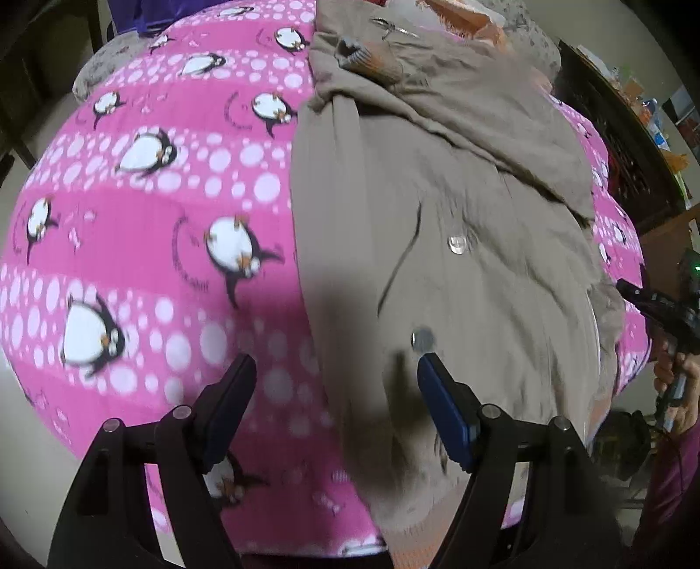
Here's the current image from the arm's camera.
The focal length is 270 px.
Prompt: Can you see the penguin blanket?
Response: yes

